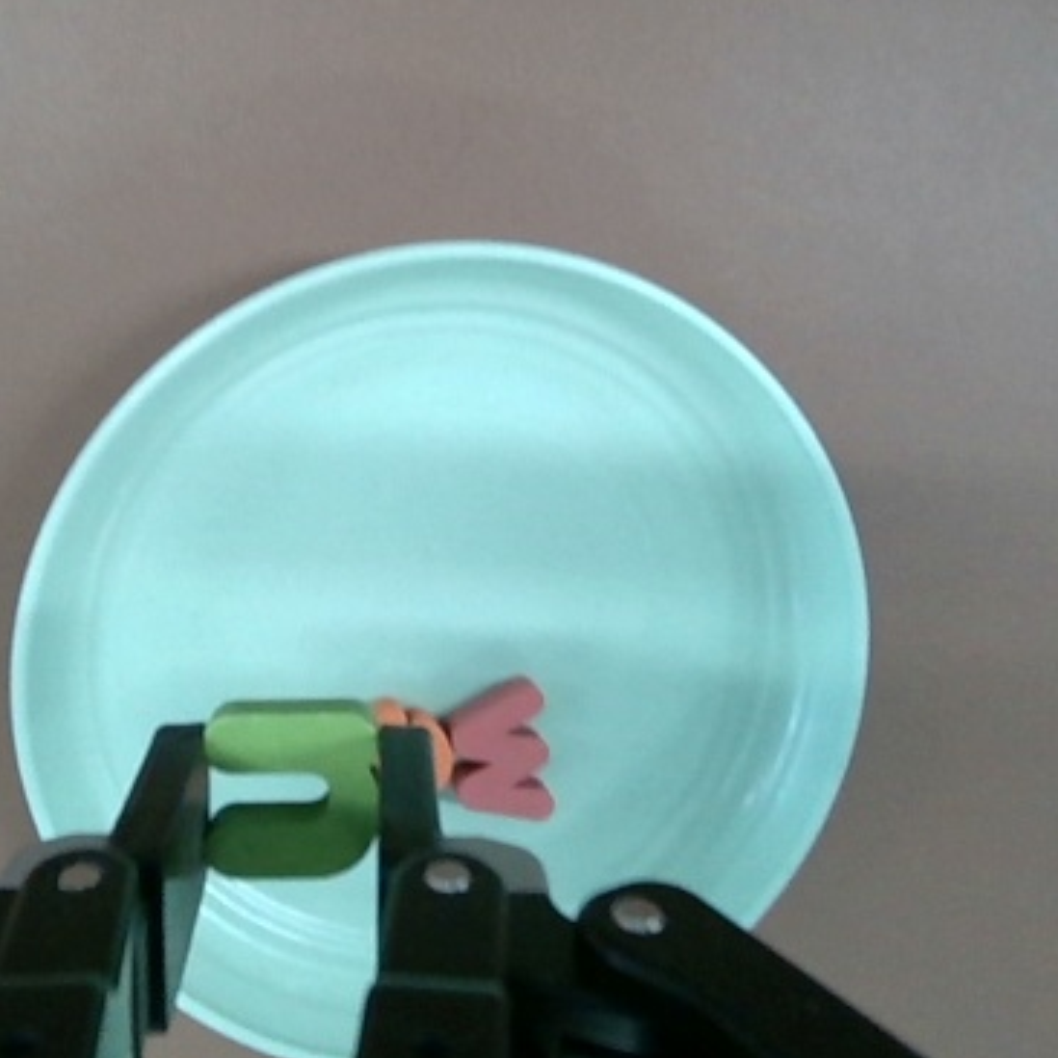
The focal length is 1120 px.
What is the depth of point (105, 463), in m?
0.239
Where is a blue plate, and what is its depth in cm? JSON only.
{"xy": [432, 472], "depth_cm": 26.7}
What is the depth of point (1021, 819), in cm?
30.5
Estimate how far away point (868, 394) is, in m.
0.285
